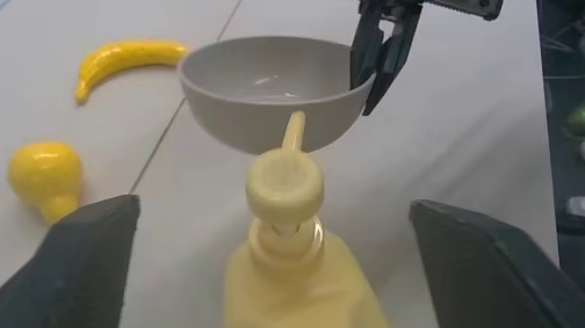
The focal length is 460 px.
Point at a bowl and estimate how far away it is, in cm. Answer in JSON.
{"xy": [246, 85], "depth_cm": 32.7}
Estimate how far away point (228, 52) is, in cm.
32.2
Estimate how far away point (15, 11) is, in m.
0.683
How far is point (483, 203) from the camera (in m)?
0.378
